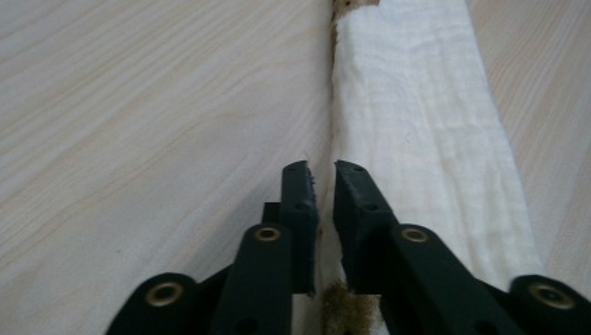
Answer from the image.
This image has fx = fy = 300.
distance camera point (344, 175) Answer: 91 millimetres.
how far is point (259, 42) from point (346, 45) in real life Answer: 46 millimetres.
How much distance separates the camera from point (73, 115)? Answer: 136 millimetres.
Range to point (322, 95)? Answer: 148 millimetres.
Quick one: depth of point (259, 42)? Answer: 160 millimetres.
